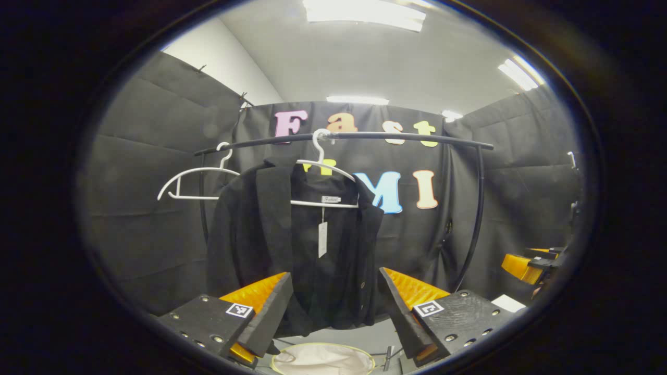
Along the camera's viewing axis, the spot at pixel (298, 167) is 370mm out.
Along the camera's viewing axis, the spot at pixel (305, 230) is 382mm out.
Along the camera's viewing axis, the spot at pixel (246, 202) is 258mm out.
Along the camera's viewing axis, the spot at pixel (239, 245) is 244mm out.
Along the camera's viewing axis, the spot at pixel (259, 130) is 1264mm out.
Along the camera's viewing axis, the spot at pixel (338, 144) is 1214mm out.
